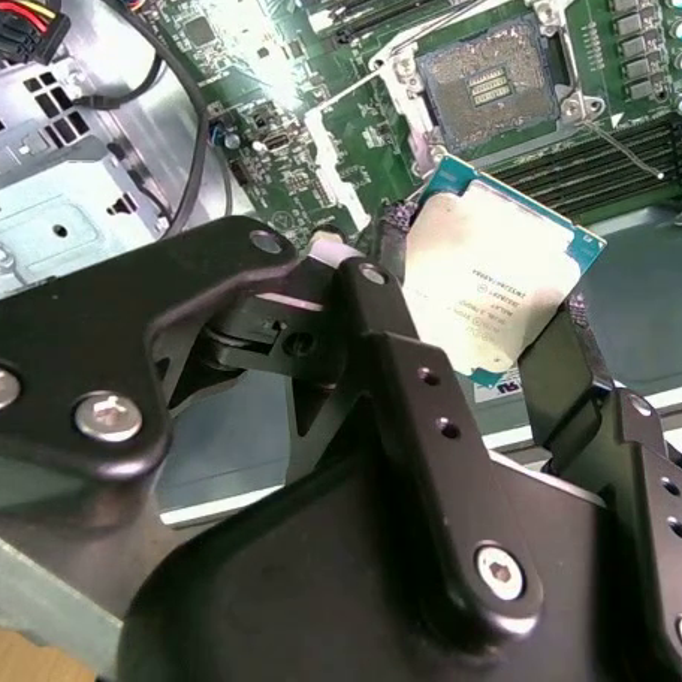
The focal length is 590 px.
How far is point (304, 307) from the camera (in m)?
0.11
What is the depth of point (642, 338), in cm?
24.9
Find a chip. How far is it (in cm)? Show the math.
Location: (491, 80)
Endpoints: (431, 105), (547, 65)
Span in the image = sqrt((547 - 431)^2 + (105 - 65)^2) = 123 px
Actual span: about 5.9 cm
Depth = focal length * actual span / span in the image = 590 * 5.9 / 123 = 28.3 cm
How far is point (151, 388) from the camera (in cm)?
6.9
